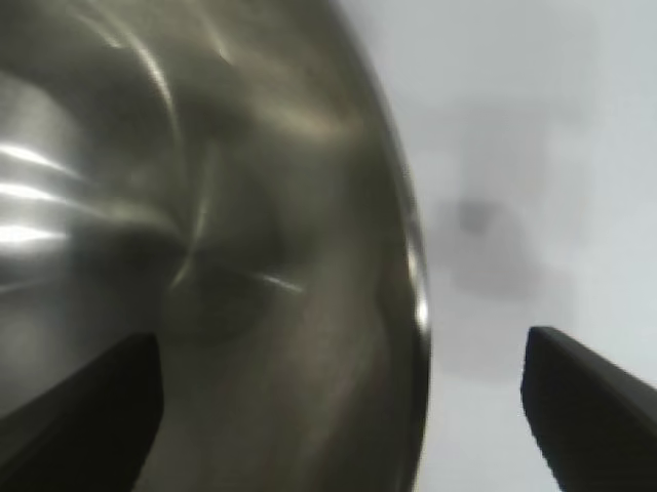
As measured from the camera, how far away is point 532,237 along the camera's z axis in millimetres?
191

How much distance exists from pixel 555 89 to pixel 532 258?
61mm

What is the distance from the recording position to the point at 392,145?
0.205 meters

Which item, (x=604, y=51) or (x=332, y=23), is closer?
(x=604, y=51)

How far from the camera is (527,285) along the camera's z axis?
0.627 ft

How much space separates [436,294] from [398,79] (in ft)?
0.277

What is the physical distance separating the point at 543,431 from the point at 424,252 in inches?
3.75

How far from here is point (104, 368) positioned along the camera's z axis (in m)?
0.100

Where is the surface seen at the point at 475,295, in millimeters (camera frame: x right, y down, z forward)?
(53, 23, 196)

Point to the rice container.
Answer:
(204, 256)

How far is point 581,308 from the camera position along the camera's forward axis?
18.6 cm

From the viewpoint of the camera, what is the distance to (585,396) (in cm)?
9.6

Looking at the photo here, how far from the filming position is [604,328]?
184 mm

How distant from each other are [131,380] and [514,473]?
0.148 metres

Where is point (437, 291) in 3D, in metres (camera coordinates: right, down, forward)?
(0.040, 0.022, 0.200)

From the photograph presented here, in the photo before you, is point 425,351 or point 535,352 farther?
point 425,351

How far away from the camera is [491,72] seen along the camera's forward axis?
19.5cm
